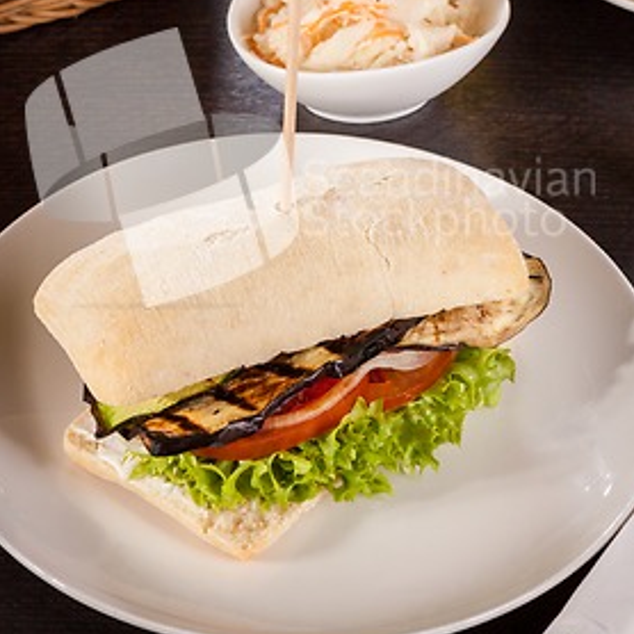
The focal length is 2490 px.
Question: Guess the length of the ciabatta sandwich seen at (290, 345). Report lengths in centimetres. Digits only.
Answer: 17.3

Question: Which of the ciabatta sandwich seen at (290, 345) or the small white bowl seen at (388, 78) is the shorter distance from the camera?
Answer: ciabatta sandwich

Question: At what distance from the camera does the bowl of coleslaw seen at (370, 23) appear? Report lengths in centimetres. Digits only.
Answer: 100.8

